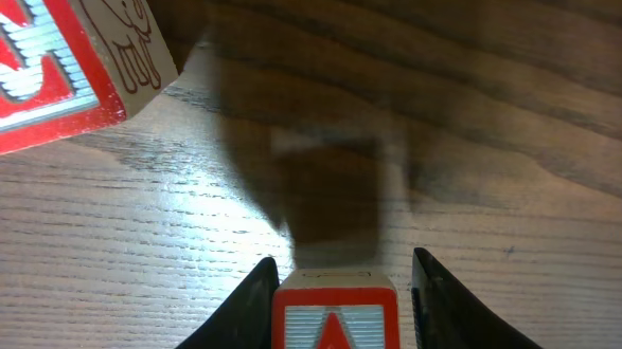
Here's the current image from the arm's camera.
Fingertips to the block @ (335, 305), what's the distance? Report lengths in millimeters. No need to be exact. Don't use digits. nineteen millimetres
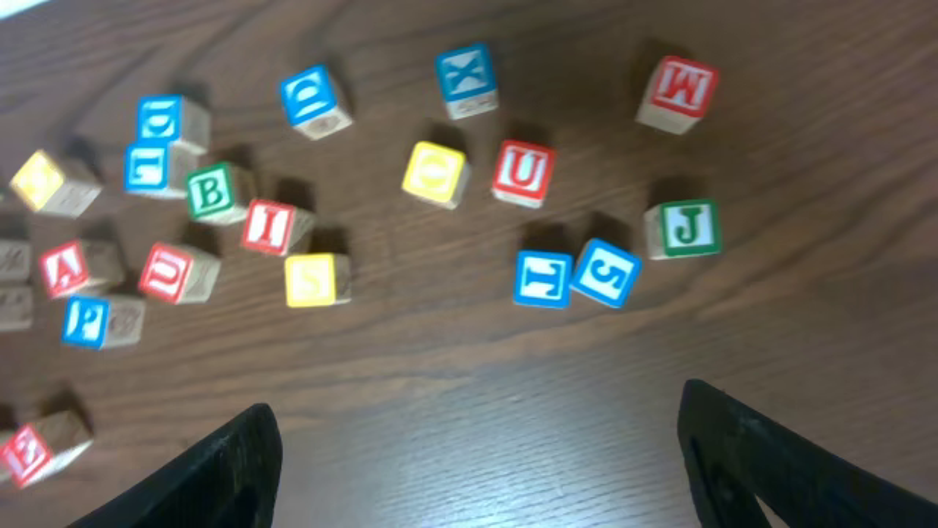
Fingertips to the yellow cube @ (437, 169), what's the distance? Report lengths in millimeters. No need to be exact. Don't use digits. two hundred three millimetres
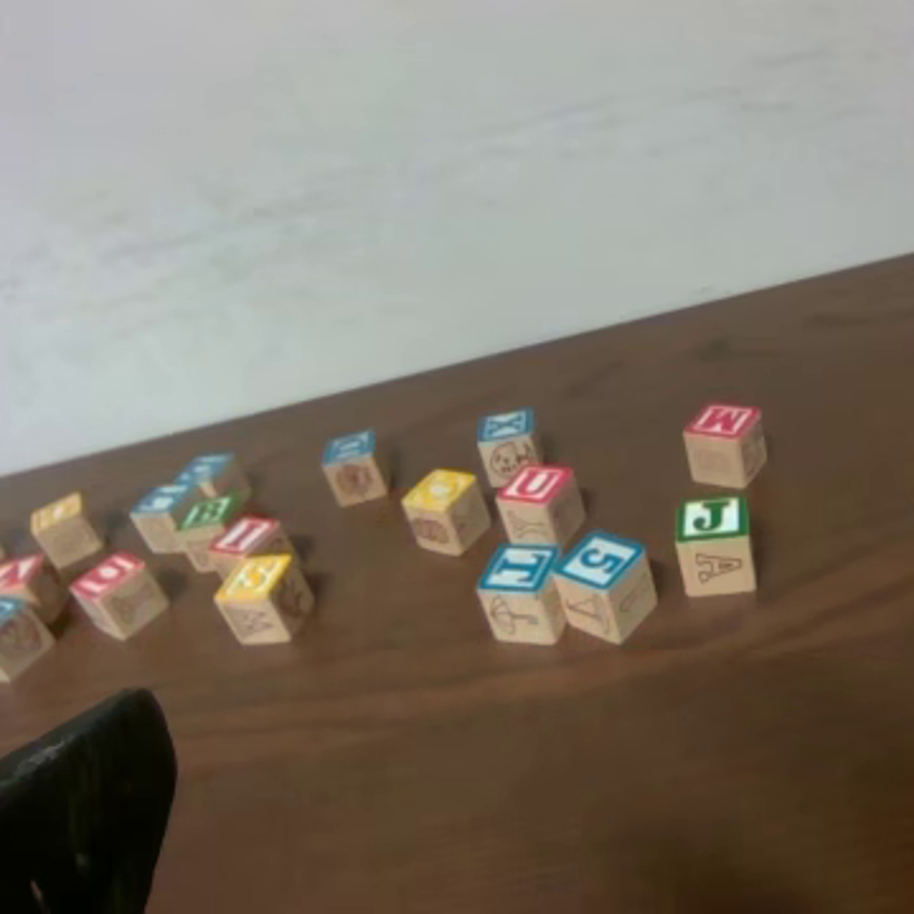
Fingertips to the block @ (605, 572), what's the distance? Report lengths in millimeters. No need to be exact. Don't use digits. two hundred forty-one millimetres
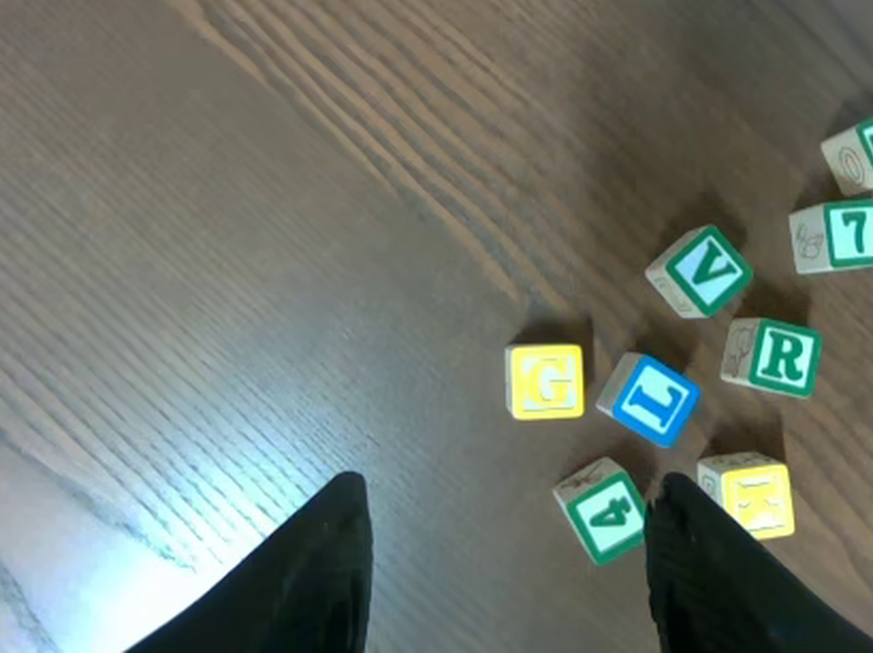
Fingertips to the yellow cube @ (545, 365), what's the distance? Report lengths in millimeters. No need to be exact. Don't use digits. one hundred ninety-seven millimetres
